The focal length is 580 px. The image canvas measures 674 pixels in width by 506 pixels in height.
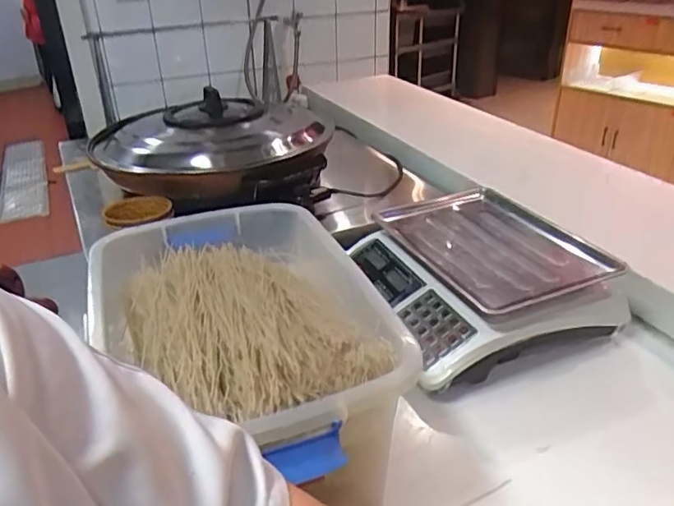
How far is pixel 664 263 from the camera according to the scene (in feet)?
3.84

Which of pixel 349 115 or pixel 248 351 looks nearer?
pixel 248 351

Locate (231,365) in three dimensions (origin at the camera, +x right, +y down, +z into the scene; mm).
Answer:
(-93, 99, 508)

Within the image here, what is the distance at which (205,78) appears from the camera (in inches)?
67.95

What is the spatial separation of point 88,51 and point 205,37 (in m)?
0.33

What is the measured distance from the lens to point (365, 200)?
3.949 ft

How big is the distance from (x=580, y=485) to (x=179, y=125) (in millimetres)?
988

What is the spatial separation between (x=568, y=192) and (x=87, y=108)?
1.32 m

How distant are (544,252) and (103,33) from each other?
135.2cm

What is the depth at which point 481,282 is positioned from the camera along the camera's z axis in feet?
2.60

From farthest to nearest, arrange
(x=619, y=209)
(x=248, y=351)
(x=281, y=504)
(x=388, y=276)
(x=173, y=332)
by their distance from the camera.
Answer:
(x=619, y=209) > (x=388, y=276) > (x=173, y=332) > (x=248, y=351) > (x=281, y=504)

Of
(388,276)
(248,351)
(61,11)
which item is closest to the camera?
(248,351)

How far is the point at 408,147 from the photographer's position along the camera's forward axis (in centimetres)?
139.3

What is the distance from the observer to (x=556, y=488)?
2.058 feet

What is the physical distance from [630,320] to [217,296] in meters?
0.58

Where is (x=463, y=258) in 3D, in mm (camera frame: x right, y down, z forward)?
(189, 8, 857)

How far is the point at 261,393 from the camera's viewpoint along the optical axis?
469mm

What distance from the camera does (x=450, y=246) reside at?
2.817 ft

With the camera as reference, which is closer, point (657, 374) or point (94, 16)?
point (657, 374)

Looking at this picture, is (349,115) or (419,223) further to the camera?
(349,115)

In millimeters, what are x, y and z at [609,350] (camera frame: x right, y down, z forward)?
(384, 137, 811)

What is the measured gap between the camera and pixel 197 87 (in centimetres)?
169.4

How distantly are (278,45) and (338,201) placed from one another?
2.378 ft
